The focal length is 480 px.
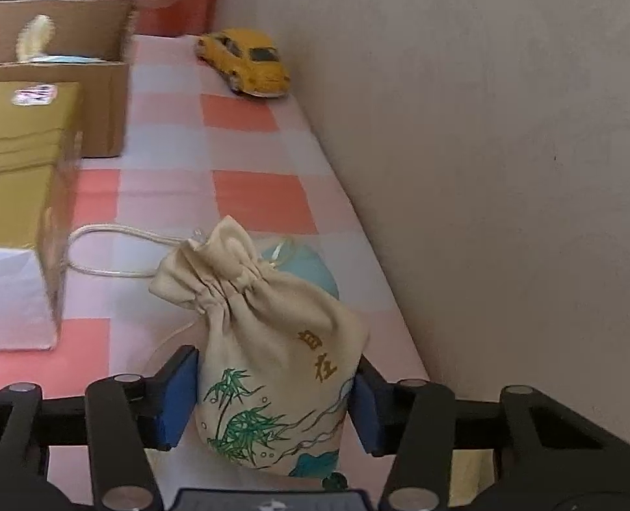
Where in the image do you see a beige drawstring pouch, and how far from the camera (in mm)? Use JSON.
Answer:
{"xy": [281, 360], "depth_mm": 126}

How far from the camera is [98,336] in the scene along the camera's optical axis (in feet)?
0.607

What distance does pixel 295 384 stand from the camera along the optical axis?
124mm

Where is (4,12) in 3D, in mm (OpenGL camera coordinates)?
(-236, 190, -283)

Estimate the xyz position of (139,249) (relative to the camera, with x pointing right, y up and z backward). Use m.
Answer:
(-0.086, 0.003, -0.226)

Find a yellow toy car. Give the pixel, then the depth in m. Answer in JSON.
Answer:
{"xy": [249, 61], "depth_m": 0.366}

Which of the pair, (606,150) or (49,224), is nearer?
(606,150)

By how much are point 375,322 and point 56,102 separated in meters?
0.187

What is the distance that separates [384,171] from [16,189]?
19.3 centimetres

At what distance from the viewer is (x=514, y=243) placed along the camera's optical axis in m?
0.180

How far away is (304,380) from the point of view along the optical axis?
12.4 centimetres

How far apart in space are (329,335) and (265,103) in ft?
0.957

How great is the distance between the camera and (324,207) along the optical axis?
0.290 metres

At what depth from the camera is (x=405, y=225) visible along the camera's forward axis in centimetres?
25.4

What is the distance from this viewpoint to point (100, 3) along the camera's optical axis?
0.309 meters

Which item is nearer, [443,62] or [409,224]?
[443,62]

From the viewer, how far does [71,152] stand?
213mm

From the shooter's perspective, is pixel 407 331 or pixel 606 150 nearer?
pixel 606 150

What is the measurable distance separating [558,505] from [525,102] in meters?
0.157
